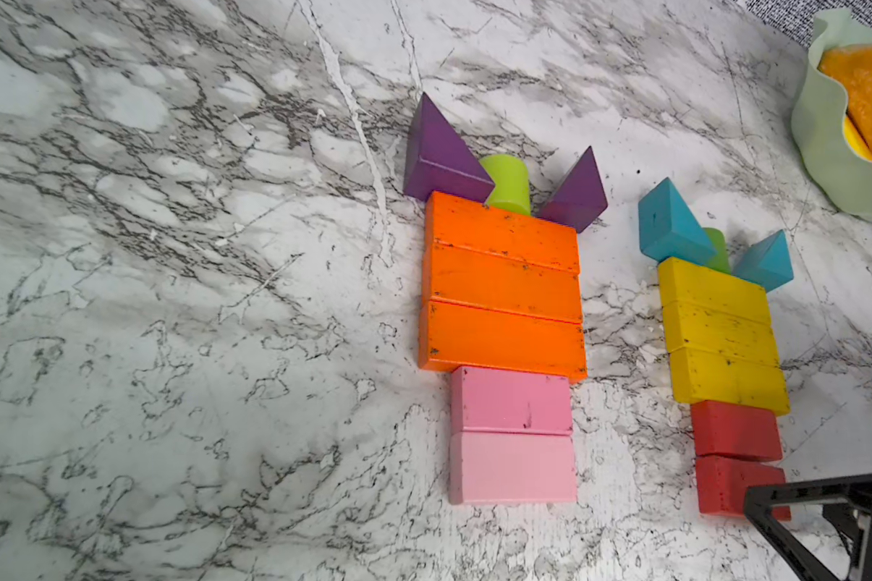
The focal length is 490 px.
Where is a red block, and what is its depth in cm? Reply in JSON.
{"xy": [734, 430], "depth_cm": 28.9}
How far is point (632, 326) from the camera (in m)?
0.299
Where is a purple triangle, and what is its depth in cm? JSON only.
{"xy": [440, 161], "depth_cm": 23.9}
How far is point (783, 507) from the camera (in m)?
0.240
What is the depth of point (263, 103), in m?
0.238
